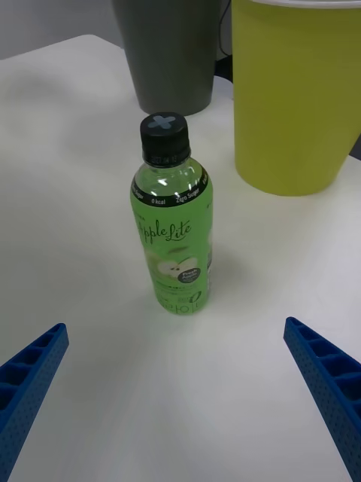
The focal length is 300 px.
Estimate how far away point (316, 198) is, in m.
0.42
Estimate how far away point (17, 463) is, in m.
0.24
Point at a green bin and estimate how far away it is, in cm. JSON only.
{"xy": [297, 97], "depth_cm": 31.3}
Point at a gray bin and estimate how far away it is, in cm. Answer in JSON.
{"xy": [173, 53], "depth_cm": 48.8}
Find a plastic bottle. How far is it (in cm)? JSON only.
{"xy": [173, 226], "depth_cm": 21.0}
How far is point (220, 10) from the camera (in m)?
0.48
